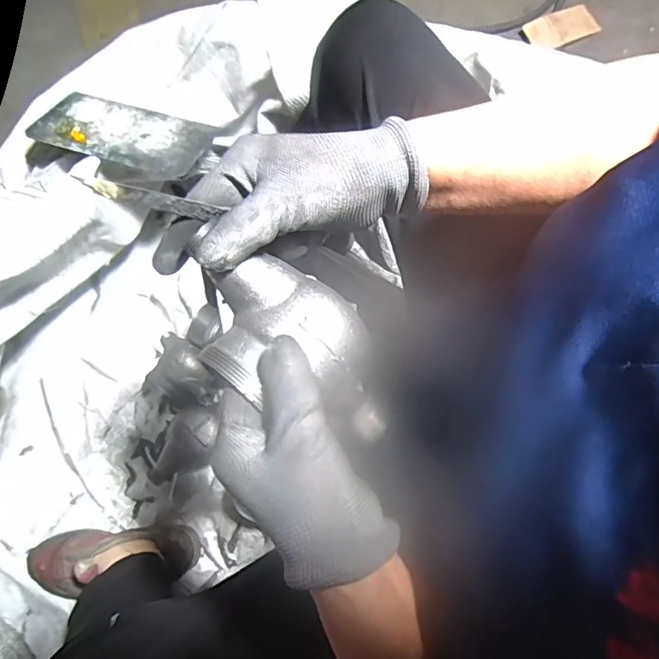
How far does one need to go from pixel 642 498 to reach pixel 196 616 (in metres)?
0.308

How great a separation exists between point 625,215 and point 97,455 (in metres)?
0.753

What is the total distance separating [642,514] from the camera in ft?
0.562

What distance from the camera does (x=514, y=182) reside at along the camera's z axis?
0.979 feet

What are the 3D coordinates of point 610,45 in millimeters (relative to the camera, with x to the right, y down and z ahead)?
(568, -574, 1020)

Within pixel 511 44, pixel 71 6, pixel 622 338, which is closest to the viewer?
pixel 622 338

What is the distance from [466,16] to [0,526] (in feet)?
4.237

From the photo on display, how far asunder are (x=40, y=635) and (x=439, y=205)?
788mm

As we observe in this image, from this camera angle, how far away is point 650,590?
157 millimetres

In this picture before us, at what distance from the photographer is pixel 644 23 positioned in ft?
3.334

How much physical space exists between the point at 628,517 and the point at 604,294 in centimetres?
8.8

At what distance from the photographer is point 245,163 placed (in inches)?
10.88

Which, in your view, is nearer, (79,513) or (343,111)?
(343,111)

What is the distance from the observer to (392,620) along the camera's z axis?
0.772 ft

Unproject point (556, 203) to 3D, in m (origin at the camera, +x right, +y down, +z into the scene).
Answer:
(0.142, -0.079, 0.316)

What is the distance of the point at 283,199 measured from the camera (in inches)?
10.24

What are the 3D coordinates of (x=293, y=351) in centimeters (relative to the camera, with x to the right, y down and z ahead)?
(-1.8, 1.1, 25.1)

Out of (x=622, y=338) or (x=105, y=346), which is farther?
(x=105, y=346)

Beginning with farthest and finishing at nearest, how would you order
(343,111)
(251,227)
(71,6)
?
(71,6)
(343,111)
(251,227)

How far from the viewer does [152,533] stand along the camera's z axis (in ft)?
2.229

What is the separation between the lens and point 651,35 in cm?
101.5

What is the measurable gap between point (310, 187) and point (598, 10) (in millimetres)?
1106

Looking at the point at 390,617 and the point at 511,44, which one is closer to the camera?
the point at 390,617
